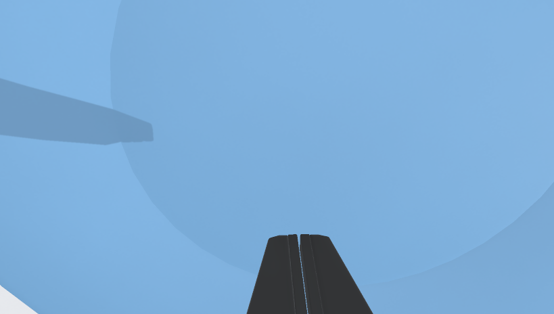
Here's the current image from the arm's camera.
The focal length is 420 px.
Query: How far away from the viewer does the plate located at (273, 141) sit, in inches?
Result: 4.8 in
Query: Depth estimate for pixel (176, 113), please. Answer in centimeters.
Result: 11.6 cm
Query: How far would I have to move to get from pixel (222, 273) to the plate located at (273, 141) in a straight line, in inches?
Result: 2.1 in
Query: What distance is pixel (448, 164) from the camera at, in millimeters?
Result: 128 mm
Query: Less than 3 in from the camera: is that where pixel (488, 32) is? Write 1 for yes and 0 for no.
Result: 0
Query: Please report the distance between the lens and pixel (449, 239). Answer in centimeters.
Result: 14.4 cm
